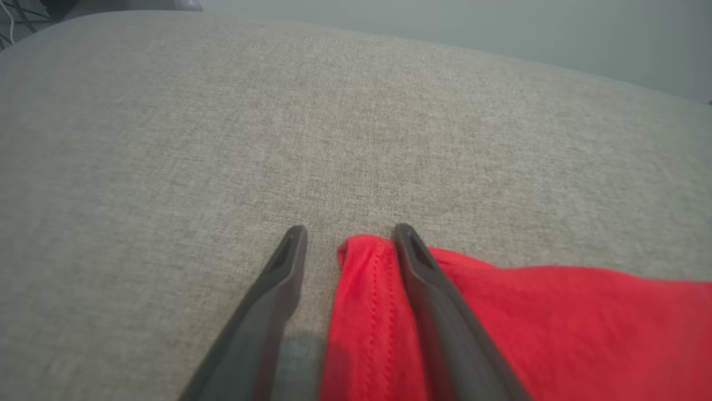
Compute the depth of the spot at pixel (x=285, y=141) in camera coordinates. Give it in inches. 4.8 inches.
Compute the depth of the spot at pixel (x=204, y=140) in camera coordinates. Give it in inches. 4.7 inches.
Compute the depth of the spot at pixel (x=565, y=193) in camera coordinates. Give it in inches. 4.8 inches.
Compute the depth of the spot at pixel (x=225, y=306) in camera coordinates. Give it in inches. 3.3 inches.
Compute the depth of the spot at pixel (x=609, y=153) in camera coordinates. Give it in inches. 5.5 inches.
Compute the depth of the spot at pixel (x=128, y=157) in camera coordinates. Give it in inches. 4.4 inches.
